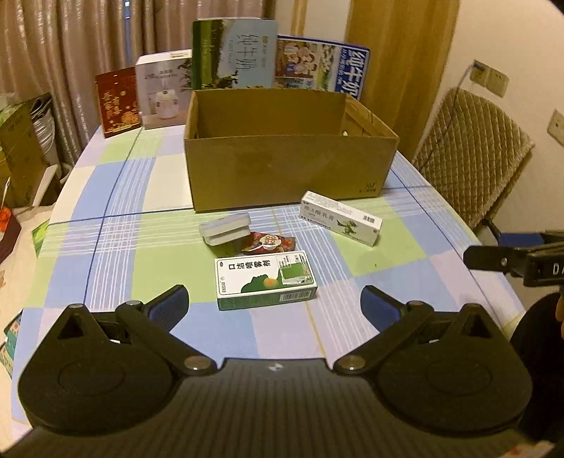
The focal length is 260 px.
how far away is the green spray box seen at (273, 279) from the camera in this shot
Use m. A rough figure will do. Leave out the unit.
0.29

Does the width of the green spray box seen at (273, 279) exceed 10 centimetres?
No.

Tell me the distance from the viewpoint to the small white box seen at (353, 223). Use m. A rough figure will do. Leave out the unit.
0.37

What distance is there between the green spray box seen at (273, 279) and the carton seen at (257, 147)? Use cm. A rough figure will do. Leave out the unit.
17

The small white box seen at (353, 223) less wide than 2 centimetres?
No.

